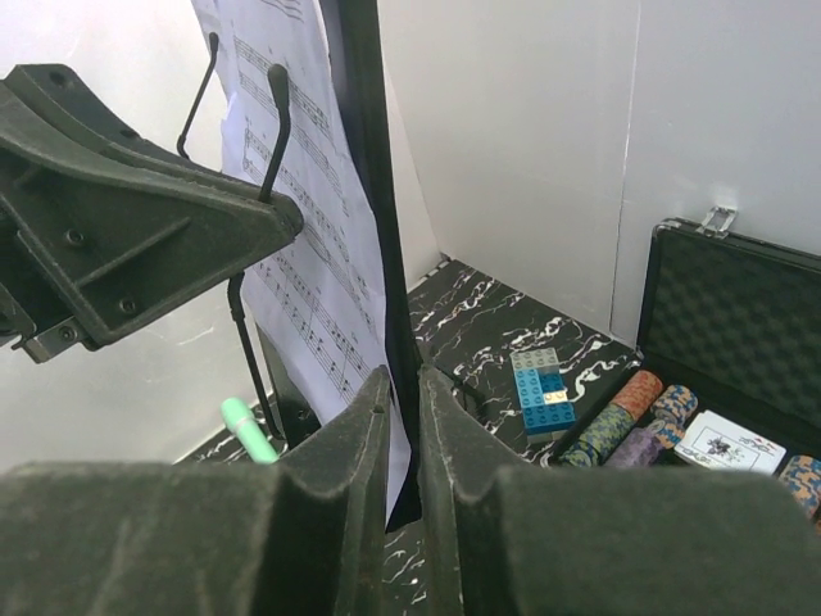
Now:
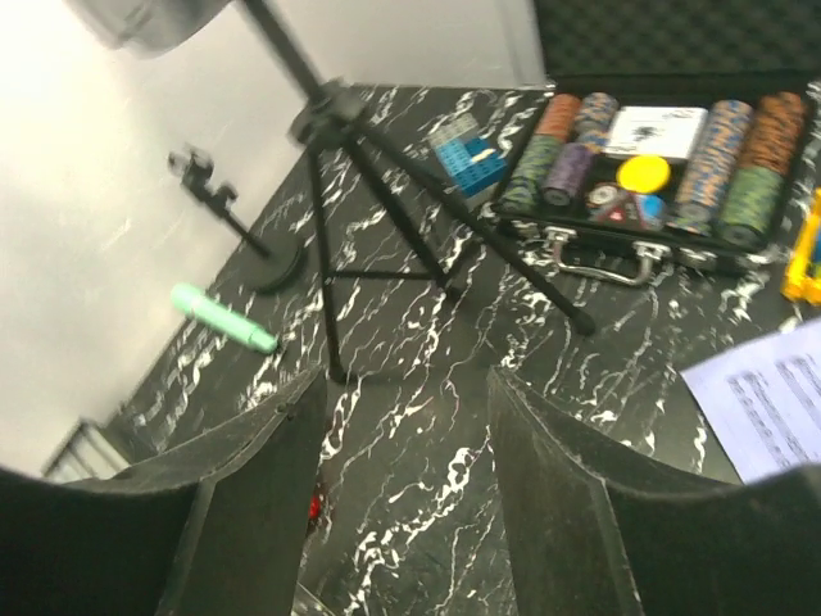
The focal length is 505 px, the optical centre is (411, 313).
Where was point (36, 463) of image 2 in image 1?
hidden
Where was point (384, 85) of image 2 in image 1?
[482, 273]
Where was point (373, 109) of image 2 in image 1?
[467, 293]
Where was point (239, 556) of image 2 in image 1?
on the gripper
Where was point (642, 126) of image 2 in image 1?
[718, 439]
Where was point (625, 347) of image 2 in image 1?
out of view
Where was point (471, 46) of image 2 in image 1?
[575, 285]
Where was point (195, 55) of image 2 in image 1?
hidden
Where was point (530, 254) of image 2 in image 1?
hidden
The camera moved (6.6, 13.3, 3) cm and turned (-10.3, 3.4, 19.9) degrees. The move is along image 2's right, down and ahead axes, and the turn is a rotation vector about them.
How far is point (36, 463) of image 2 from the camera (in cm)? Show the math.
Match in image 1: hidden, so can't triangulate
Depth ~ 74.8 cm
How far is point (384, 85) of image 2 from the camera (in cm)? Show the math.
Match in image 1: (482, 273)
Lens distortion: small
With the camera's turn undone = (482, 273) rotated by (10.3, -3.4, -19.9) degrees = (420, 164)
Disparity in y = 164 - 85 = 79 px
Pixels from centre = 164 - 313 = -149 px
Depth = (focal length * move down - pixels from centre * move ahead) / disparity = (505 * 13.3 - (-149) * 3) / 79 = (6716.5 - (-447)) / 79 = 7163.5 / 79 = 90.7 cm
